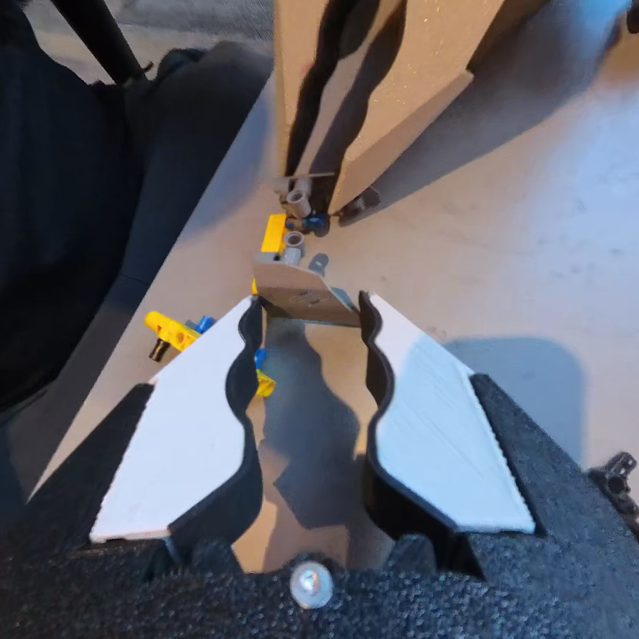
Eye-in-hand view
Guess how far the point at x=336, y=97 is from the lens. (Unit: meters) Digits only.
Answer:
0.186
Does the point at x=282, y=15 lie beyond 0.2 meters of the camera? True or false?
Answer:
False
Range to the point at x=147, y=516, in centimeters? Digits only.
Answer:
6.2
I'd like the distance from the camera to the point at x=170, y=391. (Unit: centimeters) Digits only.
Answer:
8.9
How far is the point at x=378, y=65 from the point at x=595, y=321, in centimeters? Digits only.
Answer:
14.5
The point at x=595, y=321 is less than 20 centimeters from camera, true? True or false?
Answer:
True
